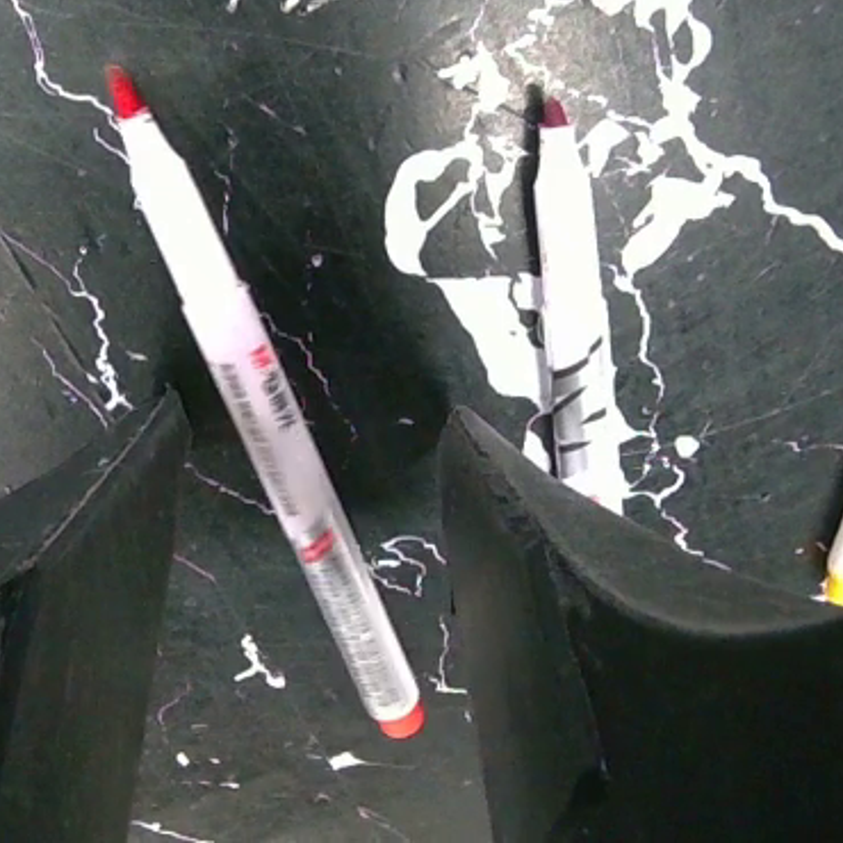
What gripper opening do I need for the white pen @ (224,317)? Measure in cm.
roughly 1.0 cm
